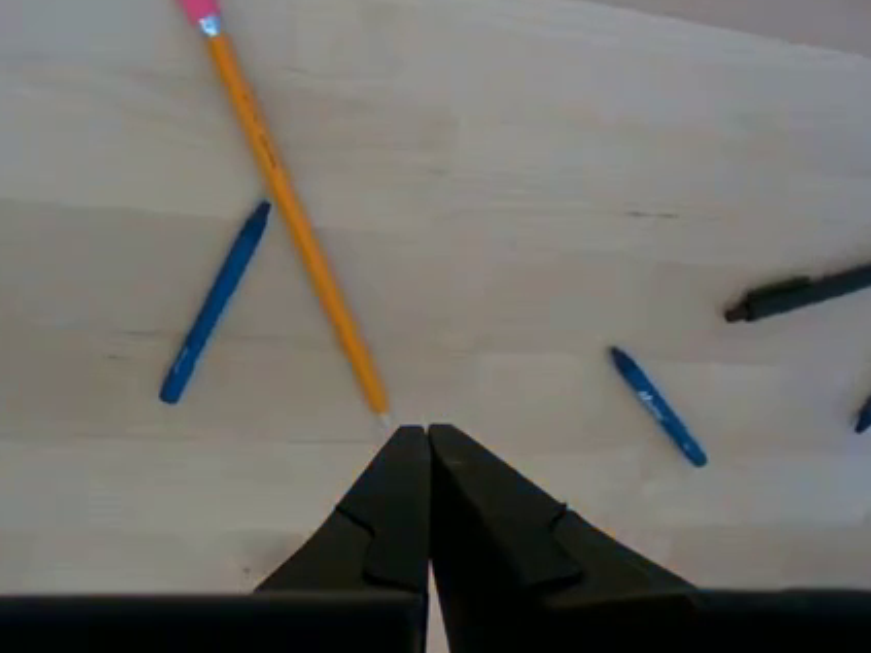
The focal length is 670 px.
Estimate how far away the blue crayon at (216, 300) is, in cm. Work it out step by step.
True span ~ 9.1 cm
Edge pixels: (165, 402), (267, 202)
Span in the image = sqrt((267 - 165)**2 + (402 - 202)**2) = 225 px
Depth = focal length * true span / span in the image = 670 * 9.1 / 225 = 27.1 cm
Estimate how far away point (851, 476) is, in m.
0.37
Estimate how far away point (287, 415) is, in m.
0.29
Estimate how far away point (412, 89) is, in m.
0.25
